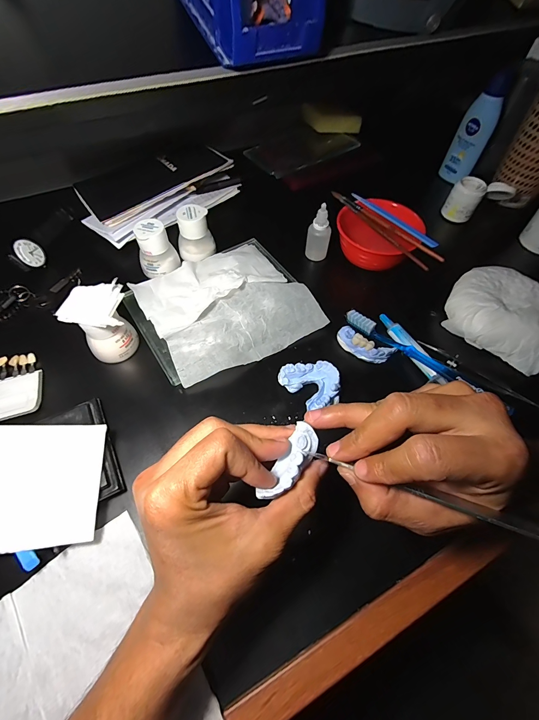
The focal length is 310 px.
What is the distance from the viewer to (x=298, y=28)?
30.6 cm

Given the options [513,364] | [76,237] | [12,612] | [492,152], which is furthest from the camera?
[492,152]

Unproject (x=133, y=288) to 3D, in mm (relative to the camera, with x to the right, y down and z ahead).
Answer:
(-157, -83, 361)

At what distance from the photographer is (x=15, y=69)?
392 millimetres

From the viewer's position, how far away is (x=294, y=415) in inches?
12.60

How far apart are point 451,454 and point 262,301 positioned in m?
0.27

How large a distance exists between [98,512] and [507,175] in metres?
0.69

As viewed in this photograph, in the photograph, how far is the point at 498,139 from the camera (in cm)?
51.5

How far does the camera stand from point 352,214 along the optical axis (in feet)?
1.35

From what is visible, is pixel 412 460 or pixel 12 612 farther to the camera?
pixel 12 612

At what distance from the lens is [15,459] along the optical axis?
0.26 metres

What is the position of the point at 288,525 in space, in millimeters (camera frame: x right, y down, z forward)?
(11, 97, 184)

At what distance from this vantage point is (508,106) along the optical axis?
47.4 cm

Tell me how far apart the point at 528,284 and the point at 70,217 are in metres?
0.62

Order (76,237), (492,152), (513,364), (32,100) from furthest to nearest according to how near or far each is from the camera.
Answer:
(492,152) > (76,237) > (513,364) > (32,100)

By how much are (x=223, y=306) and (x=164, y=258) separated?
0.345 feet

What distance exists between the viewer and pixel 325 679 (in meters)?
0.21

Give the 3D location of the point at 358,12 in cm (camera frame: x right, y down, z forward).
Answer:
(11.2, -43.8, 39.3)

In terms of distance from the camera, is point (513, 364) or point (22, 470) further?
point (513, 364)

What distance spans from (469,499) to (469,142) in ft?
1.85

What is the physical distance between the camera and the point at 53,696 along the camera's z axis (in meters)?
0.21

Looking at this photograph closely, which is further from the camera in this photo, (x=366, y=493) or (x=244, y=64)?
(x=244, y=64)

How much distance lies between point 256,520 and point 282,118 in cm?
71.3
